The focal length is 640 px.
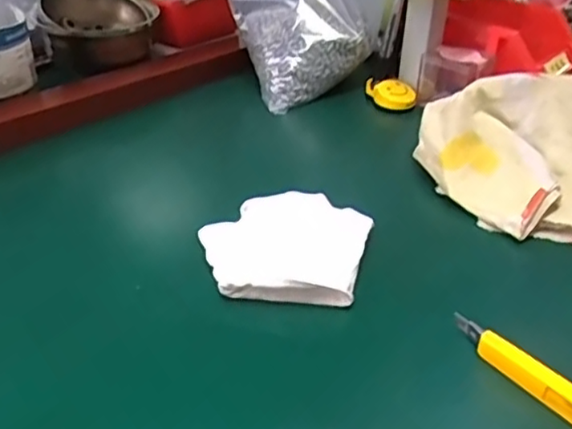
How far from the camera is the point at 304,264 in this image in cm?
41.0

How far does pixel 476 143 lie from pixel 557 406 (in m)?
0.246

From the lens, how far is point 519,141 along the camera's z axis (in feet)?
1.682

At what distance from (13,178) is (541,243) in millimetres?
500

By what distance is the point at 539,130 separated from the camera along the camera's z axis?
0.522 metres

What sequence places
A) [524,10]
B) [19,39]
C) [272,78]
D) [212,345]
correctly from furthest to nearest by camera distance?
[524,10] > [272,78] > [19,39] > [212,345]

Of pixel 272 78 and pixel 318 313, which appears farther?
pixel 272 78

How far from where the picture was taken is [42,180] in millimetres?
669

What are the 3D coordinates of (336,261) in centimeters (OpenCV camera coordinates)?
(3.3, 3.1, 41.8)

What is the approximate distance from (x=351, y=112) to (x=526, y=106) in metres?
0.207

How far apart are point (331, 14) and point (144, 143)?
0.251m

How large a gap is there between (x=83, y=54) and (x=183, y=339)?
31.1 centimetres

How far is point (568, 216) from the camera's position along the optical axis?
458 mm

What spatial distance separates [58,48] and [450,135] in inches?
16.25

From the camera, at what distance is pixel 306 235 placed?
1.426ft

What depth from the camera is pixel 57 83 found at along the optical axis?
2.268 feet

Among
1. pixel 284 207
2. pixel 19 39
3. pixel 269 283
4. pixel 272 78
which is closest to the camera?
pixel 269 283

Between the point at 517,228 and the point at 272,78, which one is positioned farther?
the point at 272,78

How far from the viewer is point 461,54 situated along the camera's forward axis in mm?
644

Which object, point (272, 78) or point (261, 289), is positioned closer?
point (261, 289)

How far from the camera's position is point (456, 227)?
1.643 feet

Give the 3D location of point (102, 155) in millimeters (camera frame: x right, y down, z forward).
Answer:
(-200, -65, 710)

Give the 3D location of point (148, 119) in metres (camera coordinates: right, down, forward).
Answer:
(-0.155, -0.108, 0.734)
